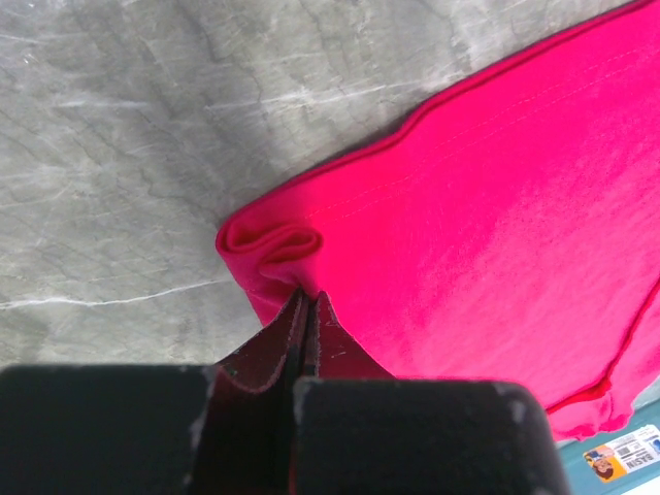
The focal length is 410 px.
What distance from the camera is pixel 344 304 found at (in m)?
0.18

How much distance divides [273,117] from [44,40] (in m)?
0.05

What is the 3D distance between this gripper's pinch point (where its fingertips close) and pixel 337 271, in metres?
0.02

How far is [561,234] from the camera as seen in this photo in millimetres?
201

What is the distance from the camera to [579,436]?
564 mm

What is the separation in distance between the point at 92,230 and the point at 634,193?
234mm

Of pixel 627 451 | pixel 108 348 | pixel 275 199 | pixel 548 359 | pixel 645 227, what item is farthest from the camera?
pixel 627 451

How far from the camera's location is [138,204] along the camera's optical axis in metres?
0.12

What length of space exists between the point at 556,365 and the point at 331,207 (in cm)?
30.7

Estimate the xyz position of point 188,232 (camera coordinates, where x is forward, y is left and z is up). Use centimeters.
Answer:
(12.9, 4.5, 0.6)

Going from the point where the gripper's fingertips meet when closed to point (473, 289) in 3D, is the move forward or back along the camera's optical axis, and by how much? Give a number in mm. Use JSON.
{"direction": "forward", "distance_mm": 59}

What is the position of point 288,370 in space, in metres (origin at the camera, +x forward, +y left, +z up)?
(0.078, 0.008, -0.023)

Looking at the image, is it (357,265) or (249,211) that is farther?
(357,265)

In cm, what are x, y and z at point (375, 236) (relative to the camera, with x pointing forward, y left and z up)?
(15.5, -1.8, 0.5)

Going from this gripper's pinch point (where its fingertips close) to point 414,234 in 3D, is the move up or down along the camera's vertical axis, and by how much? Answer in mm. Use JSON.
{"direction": "up", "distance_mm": 24}

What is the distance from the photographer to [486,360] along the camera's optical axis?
28.0cm

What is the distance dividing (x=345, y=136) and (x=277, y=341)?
0.07 m

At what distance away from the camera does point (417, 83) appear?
0.389ft

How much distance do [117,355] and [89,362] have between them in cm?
1.0

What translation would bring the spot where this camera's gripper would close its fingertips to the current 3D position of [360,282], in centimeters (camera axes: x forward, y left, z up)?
(2.2, -1.9, 0.4)

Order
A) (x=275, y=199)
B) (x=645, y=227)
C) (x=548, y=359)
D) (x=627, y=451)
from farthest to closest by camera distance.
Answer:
(x=627, y=451) → (x=548, y=359) → (x=645, y=227) → (x=275, y=199)

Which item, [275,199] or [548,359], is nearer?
[275,199]

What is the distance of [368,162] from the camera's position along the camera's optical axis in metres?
0.13

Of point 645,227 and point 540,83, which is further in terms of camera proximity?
point 645,227

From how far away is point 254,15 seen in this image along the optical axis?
0.305ft

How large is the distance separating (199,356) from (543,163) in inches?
6.47

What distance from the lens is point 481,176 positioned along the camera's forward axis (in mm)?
153
